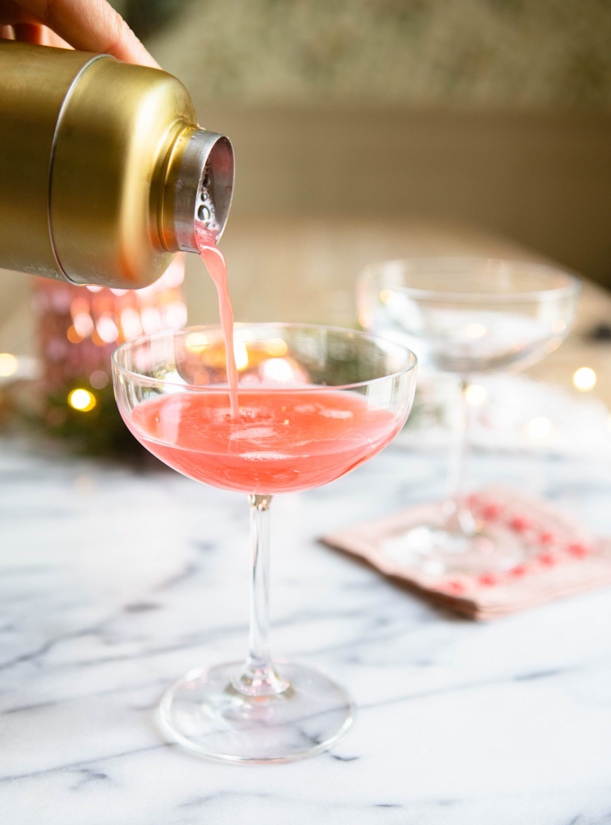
[INFO] the empty coupe glass @ 467,347 aperture needed: 9.2 cm.
[INFO] the glass stem @ 258,645 width: 0.7 cm.
[INFO] the coupe glass @ 261,459 width across: 8.9 cm.
